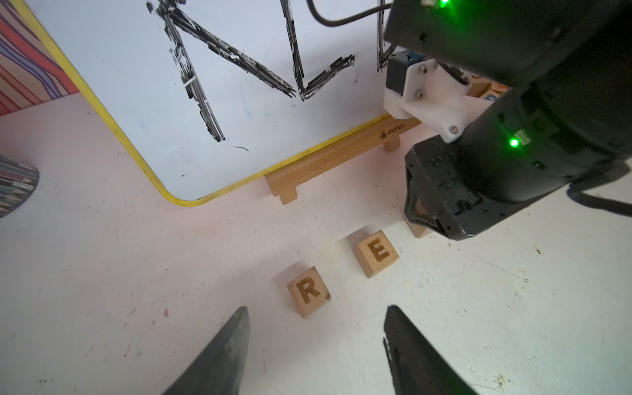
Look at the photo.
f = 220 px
Q: How far does the camera sit from pixel column 193, row 328?
A: around 208 millimeters
Q: Tell me the distance from the viewpoint to pixel column 508, row 186.
A: around 131 millimeters
Q: What's the distance from my viewpoint to pixel column 480, row 379?
A: around 183 millimeters
Q: depth of pixel column 290, row 192
A: around 255 millimeters
Q: Give me the range from the camera to pixel column 348, row 64.
A: around 213 millimeters
Q: Compute the depth of pixel column 256, row 69 in camera coordinates.
A: around 182 millimeters
